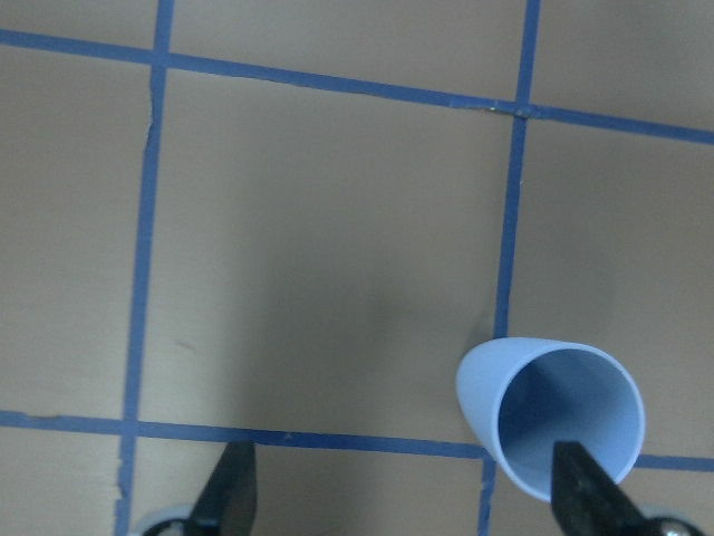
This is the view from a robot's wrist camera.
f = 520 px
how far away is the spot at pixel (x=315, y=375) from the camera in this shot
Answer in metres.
0.345 m

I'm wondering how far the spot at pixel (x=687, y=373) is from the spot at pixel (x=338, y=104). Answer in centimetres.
31.2 cm

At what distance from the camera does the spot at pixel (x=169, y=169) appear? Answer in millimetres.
337 mm

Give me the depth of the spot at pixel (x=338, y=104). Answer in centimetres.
34.8 cm

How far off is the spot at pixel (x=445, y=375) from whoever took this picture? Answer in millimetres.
353 mm

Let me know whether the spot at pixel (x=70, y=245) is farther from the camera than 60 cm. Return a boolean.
false

